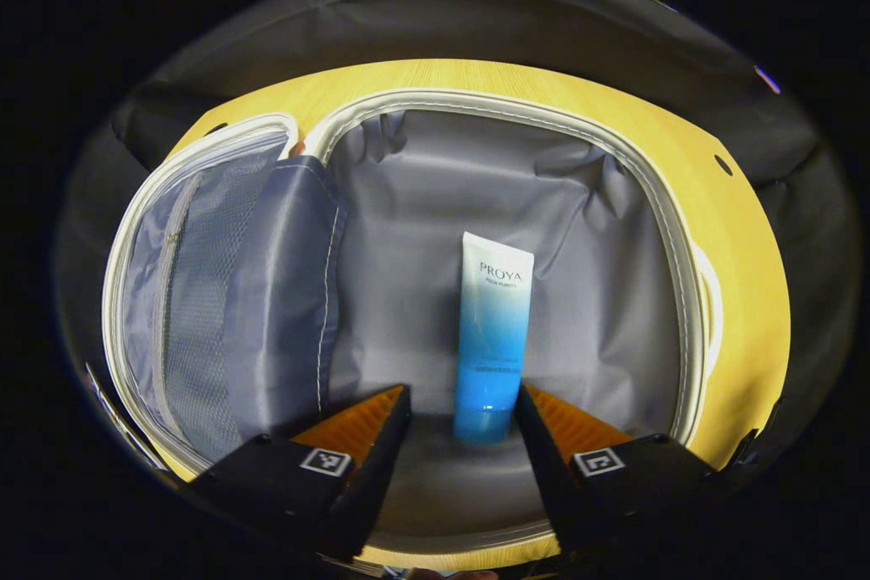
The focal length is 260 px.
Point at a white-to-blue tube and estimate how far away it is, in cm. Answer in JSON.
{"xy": [489, 338], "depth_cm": 13.4}
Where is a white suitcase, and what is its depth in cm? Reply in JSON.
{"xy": [692, 330], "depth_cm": 10.7}
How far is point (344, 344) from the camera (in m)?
0.138
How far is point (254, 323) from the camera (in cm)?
7.5
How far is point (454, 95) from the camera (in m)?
0.124
